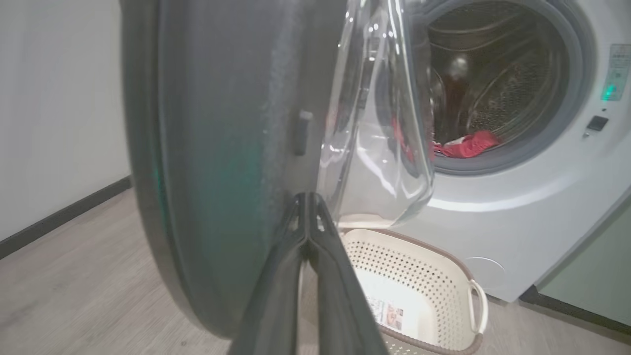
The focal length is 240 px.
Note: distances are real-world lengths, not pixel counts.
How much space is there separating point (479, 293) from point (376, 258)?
0.242m

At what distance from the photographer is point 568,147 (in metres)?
0.418

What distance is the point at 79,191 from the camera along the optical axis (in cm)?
75.2

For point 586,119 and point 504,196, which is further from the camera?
point 504,196

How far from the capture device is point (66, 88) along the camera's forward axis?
0.633 meters

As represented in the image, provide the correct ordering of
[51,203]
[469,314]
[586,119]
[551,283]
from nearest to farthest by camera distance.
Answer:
[586,119]
[469,314]
[551,283]
[51,203]

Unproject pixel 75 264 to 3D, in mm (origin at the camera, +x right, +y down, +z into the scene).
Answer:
(-650, 207, 619)

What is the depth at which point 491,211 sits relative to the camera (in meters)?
0.518

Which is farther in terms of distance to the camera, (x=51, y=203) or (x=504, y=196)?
(x=51, y=203)

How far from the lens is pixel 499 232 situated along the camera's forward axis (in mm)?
533

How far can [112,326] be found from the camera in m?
0.508

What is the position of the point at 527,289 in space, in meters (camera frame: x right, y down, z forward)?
(0.565, 0.275, 0.624)

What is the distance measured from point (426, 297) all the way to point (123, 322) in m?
0.721

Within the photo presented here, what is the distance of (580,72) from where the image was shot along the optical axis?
0.360 meters

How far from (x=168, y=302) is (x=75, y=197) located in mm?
521

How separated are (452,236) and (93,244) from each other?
986 mm

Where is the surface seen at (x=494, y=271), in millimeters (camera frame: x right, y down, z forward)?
(445, 211, 591)

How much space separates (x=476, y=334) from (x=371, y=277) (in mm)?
284

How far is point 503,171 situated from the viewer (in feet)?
1.597

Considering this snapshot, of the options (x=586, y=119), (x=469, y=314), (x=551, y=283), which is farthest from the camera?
(x=551, y=283)

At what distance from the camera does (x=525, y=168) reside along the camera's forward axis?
466mm

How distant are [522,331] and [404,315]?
1.032ft

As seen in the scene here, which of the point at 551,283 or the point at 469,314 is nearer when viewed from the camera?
the point at 469,314
